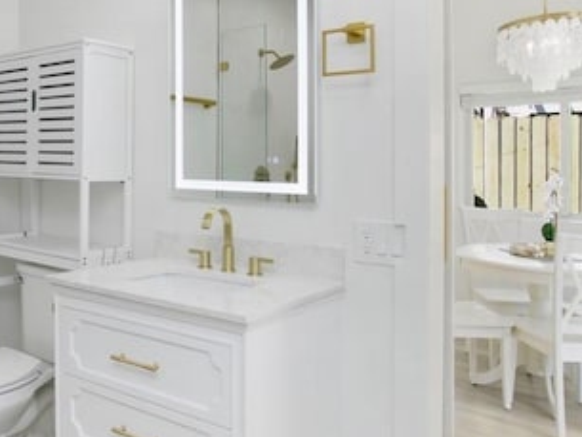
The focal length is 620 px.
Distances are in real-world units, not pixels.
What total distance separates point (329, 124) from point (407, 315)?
62 centimetres

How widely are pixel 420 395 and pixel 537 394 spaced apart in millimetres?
2279

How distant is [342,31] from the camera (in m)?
1.95

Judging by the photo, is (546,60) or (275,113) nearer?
(275,113)

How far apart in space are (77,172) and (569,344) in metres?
2.54

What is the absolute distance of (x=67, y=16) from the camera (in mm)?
2592

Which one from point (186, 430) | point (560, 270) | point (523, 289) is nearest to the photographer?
point (186, 430)

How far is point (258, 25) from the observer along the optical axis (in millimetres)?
2154

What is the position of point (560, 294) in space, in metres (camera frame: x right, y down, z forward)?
(1.26, 0.35, 3.38)

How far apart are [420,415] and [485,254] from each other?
6.71ft

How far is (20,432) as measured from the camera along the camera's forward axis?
235 centimetres

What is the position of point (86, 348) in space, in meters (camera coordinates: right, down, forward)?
(-0.63, 0.40, 1.87)

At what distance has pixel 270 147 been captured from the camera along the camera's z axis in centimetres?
216

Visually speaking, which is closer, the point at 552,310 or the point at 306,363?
the point at 306,363

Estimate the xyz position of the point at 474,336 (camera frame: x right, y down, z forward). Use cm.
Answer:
(96, 63, 373)

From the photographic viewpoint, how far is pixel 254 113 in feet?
7.21

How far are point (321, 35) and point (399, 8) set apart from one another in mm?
252

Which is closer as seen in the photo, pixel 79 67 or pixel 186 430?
pixel 186 430

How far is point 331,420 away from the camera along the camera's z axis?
2.01 meters

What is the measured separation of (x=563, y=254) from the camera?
3.41 meters

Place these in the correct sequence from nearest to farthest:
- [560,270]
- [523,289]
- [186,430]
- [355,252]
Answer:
[186,430] < [355,252] < [560,270] < [523,289]

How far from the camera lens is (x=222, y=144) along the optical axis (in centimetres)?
227

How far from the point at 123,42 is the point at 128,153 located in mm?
465
